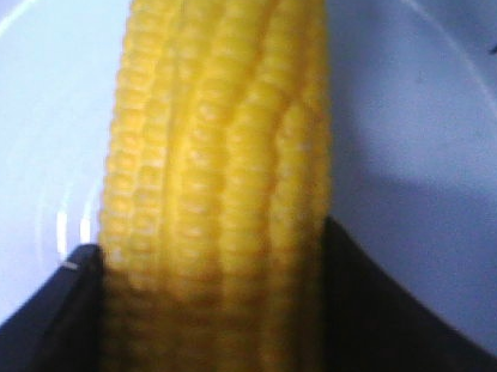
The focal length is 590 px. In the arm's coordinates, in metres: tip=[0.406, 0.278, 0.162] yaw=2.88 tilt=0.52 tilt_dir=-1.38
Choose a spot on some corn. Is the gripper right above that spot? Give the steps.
Corn: pixel (216, 188)
Spot straight below the gripper: (218, 285)
Error right in the picture ≈ 0.004 m
Error up in the picture ≈ 0.020 m
Picture right, in the arm's axes = (cos(yaw), sin(yaw)) = (cos(2.88), sin(2.88)) = (-0.966, 0.259)
Picture up, in the arm's axes = (-sin(yaw), cos(yaw)) = (-0.259, -0.966)
Move = error right × picture right + error up × picture up = 0.004 × (-0.966, 0.259) + 0.020 × (-0.259, -0.966) = (-0.009, -0.018) m
Goal = tip + move = (0.406, 0.278) + (-0.009, -0.018) = (0.397, 0.260) m
Length of the move = √((-0.009)² + (-0.018)²) = 0.02012 m
Lined up (within 0.02 m)? 0.02012 ≥ 0.02, so no
